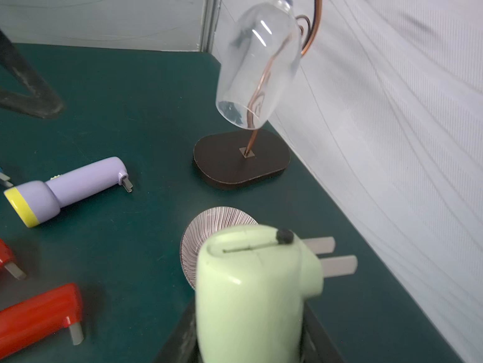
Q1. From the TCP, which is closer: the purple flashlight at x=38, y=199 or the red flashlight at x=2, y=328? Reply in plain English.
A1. My pick is the red flashlight.

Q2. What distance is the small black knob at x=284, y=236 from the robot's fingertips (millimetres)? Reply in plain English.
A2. It measures 41 mm.

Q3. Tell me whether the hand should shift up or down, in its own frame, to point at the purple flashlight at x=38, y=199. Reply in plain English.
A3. You'd move down.

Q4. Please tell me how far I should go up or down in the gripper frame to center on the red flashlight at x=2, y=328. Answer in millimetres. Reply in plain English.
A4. You'd move 109 mm down.

